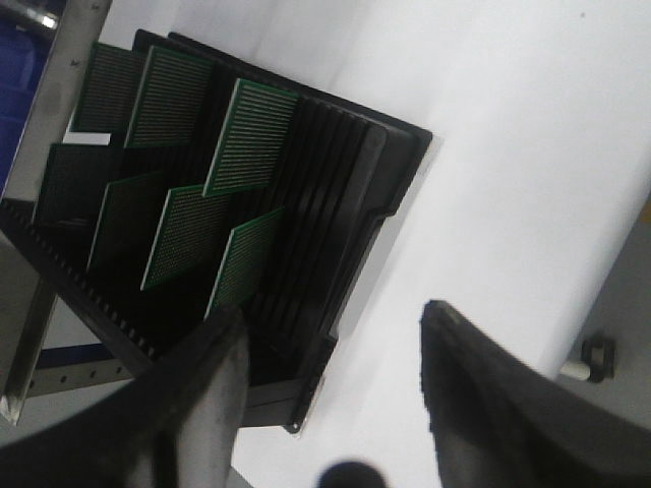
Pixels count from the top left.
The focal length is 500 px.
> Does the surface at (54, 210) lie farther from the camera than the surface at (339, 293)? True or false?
True
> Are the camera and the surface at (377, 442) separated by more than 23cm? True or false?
True
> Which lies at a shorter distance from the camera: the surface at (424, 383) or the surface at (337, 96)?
The surface at (424, 383)
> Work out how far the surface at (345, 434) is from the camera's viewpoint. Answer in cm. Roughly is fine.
~31cm
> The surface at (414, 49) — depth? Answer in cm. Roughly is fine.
~30cm
